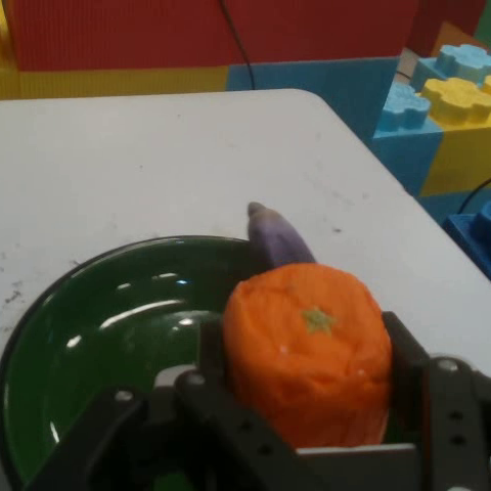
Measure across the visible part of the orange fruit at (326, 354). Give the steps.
Actual size ≈ 4.2 cm
Opposite edges: (227, 358), (391, 353)
Apparent size = sqrt((391 - 227)^2 + (358 - 353)^2) = 164 px
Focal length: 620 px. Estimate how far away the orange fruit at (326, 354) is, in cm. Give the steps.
Depth = focal length * actual size / apparent size = 620 * 4.2 / 164 = 15.9 cm
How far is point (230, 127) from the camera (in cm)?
59.1
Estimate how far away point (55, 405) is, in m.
0.333
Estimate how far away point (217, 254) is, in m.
0.395
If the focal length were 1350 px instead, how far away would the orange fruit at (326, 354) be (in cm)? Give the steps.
Depth = focal length * actual size / apparent size = 1350 * 4.2 / 164 = 34.6 cm
